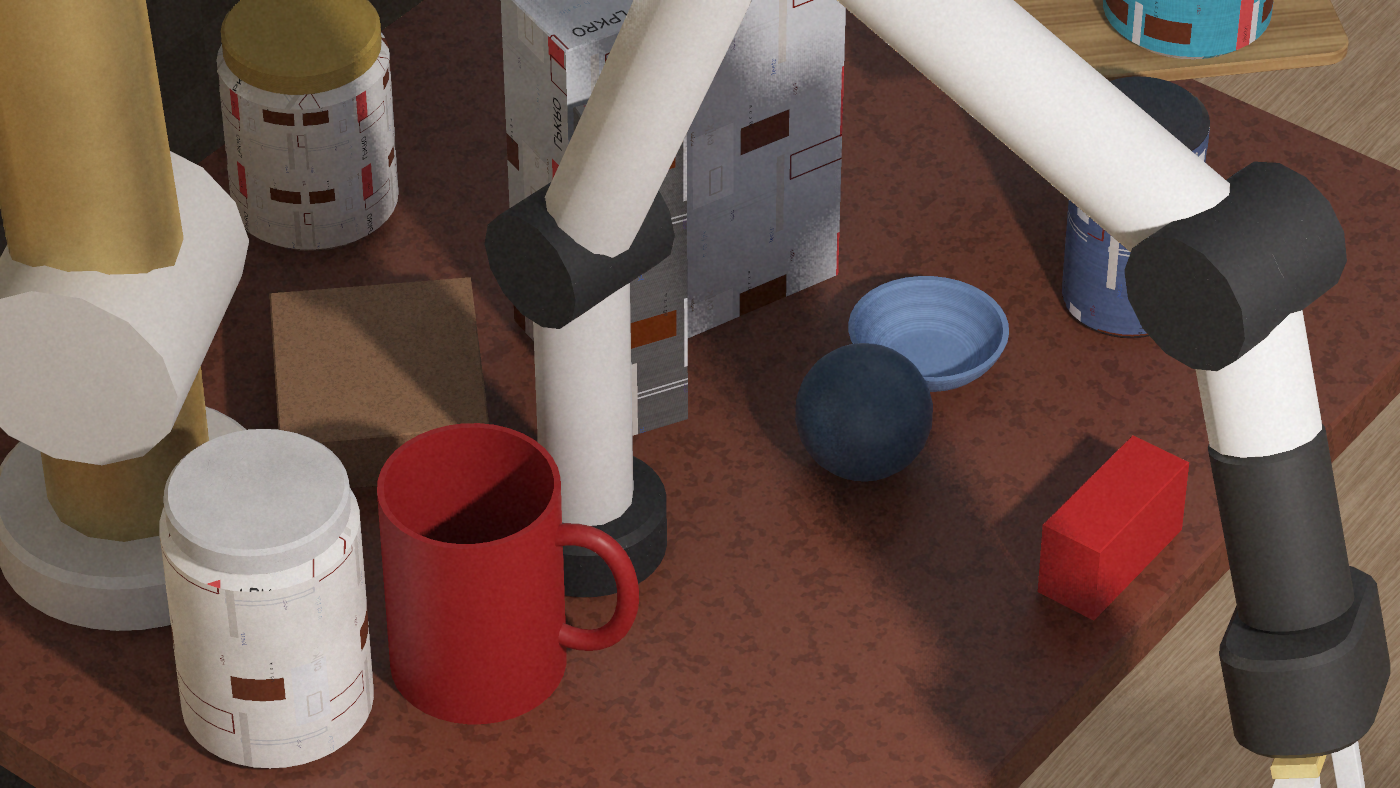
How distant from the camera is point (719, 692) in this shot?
1853mm

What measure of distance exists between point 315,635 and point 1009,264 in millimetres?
487

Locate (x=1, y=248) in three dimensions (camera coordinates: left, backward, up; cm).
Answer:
(40.8, -235.3, 8.5)

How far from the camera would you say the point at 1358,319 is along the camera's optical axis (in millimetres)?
2048

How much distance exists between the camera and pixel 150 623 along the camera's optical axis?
1.877 meters

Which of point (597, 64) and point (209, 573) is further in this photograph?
point (597, 64)

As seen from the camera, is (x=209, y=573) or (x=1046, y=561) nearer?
(x=209, y=573)

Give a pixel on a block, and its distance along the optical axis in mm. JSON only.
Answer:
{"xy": [1112, 527], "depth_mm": 1869}

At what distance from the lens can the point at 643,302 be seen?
1928 mm

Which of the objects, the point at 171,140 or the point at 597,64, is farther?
the point at 171,140

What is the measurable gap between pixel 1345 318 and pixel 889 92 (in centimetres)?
29.3

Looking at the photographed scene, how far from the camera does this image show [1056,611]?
189.2 centimetres

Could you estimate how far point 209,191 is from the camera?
183.7cm

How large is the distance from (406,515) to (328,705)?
98mm

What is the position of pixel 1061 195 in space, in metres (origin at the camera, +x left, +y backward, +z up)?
(-0.190, -2.122, 0.105)

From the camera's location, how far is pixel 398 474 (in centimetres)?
181.5

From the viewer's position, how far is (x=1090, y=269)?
2013mm

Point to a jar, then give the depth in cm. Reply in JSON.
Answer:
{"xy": [308, 120], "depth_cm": 202.5}

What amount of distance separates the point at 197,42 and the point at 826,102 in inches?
22.39
